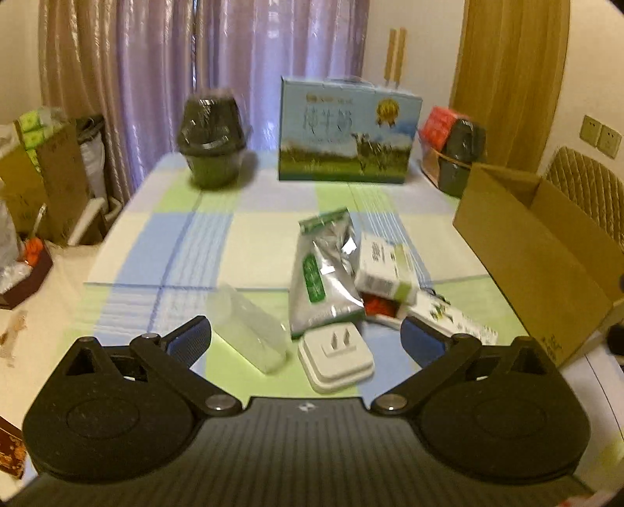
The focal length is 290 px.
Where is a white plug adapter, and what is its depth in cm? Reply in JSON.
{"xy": [336, 358], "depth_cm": 25.6}
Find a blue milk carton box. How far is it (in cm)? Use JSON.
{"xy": [348, 130], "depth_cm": 52.3}
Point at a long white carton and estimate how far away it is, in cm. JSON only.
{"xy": [448, 317], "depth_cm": 30.5}
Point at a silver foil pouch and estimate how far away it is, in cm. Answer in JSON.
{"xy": [323, 273], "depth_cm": 32.7}
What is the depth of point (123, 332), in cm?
27.8
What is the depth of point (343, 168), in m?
0.575
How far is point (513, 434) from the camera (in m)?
0.038
